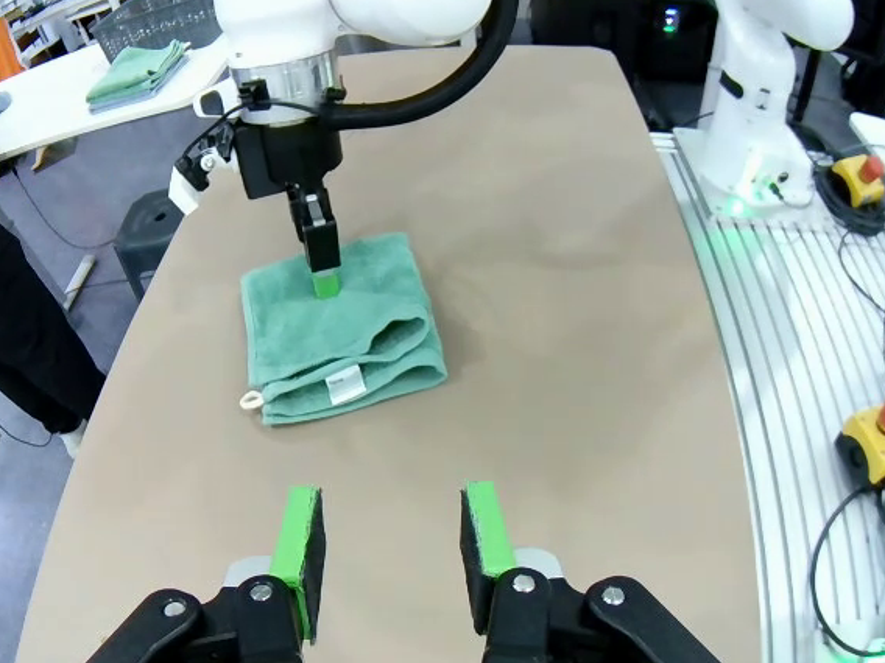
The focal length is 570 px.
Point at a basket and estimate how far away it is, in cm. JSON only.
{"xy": [173, 7], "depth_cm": 98.0}
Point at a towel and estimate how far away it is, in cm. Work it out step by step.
Location: (349, 316)
Edge pixels: (246, 354), (430, 306)
Size in pixels = √((430 - 246)² + (354 - 306)²) = 190 px
True size ≈ 17.1 cm
Depth = focal length × true size / size in pixels = 570 × 17.1 / 190 = 51.3 cm
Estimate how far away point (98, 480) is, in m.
0.470
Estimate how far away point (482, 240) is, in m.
0.570
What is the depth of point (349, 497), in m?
0.431
